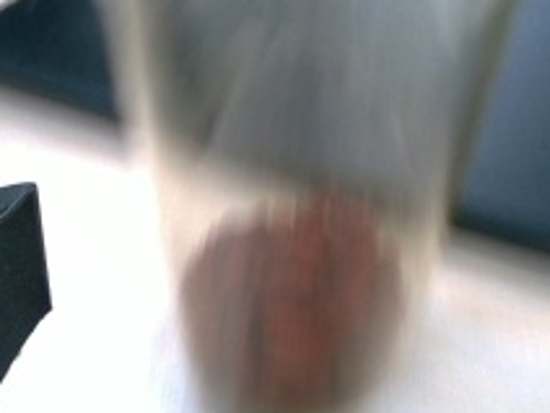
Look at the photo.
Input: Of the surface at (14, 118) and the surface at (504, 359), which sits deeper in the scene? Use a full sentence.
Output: Of the surface at (14, 118) and the surface at (504, 359), the camera is farther from the surface at (14, 118).
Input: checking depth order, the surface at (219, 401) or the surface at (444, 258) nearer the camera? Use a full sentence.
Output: Comparing the surface at (219, 401) with the surface at (444, 258), the nearer to the camera is the surface at (219, 401).
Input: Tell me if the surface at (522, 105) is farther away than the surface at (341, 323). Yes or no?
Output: Yes.
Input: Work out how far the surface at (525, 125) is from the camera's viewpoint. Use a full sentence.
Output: The distance from the camera to the surface at (525, 125) is 21 centimeters.
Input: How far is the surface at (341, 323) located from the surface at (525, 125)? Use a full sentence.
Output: The real-world distance between the surface at (341, 323) and the surface at (525, 125) is approximately 12 centimeters.
